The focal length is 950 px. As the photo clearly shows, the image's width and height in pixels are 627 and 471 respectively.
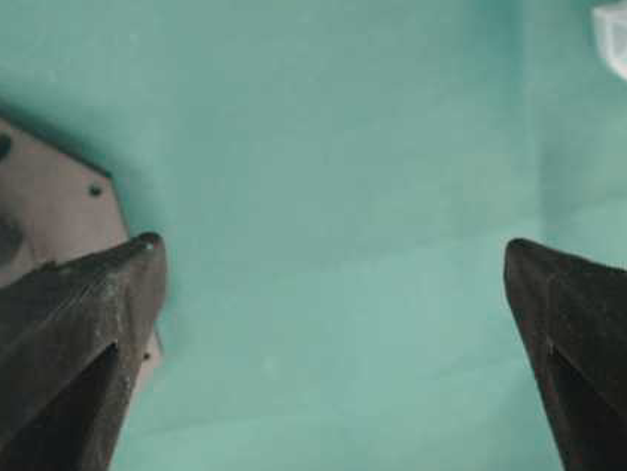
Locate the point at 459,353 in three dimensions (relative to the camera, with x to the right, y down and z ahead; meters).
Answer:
(0.072, 0.058, 0.468)

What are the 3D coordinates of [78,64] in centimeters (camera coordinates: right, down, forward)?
(-9.7, -7.0, 39.0)

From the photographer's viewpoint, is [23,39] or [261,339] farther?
[261,339]

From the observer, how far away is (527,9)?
0.402 metres

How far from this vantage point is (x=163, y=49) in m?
0.391

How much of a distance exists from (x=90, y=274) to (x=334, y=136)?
0.286 metres

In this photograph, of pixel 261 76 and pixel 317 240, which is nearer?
pixel 261 76

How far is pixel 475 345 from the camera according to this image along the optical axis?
1.533 ft

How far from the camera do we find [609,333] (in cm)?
11.5

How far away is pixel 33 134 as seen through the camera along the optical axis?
387 millimetres

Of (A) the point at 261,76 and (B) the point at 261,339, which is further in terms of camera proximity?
(B) the point at 261,339

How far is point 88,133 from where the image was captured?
40.2cm

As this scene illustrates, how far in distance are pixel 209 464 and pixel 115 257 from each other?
13.83 inches

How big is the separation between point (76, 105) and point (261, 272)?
111 millimetres

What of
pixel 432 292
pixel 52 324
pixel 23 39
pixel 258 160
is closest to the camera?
pixel 52 324

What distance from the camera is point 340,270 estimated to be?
442 millimetres

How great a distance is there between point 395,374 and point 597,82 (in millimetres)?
169

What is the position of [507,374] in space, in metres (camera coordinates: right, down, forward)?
(0.097, 0.070, 0.477)

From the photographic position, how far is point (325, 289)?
446mm

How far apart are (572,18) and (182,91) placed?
17.0 cm

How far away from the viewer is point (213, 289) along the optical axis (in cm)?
43.9

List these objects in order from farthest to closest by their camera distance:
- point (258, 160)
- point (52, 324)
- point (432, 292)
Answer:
1. point (432, 292)
2. point (258, 160)
3. point (52, 324)

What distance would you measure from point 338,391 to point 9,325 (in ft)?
1.193
